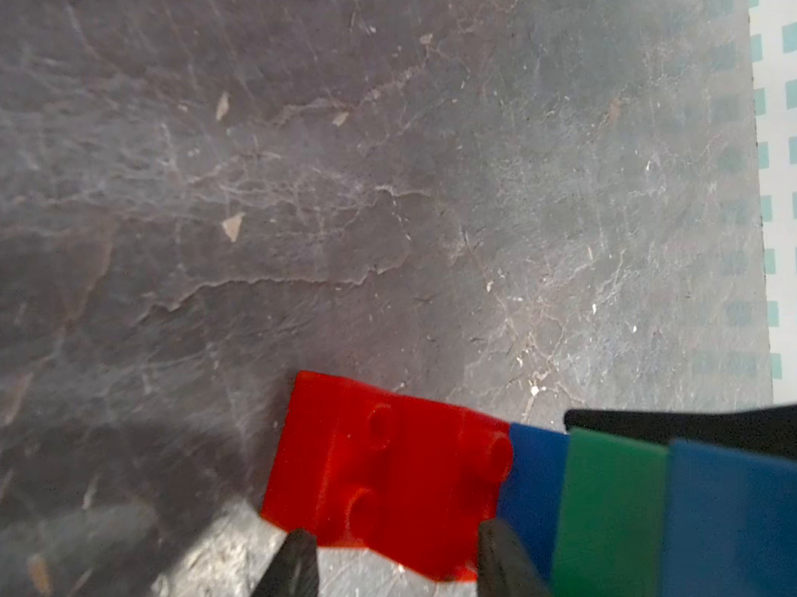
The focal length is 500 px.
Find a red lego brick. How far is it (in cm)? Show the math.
Location: (389, 472)
Endpoints: (279, 443), (495, 507)
Span in the image = sqrt((495 - 279)**2 + (507 - 443)**2) = 225 px
True span ~ 5.0 cm
Distance = focal length * true span / span in the image = 500 * 5.0 / 225 = 11.1 cm
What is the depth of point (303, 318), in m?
0.12
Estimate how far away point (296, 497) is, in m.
0.11
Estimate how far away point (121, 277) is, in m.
0.09
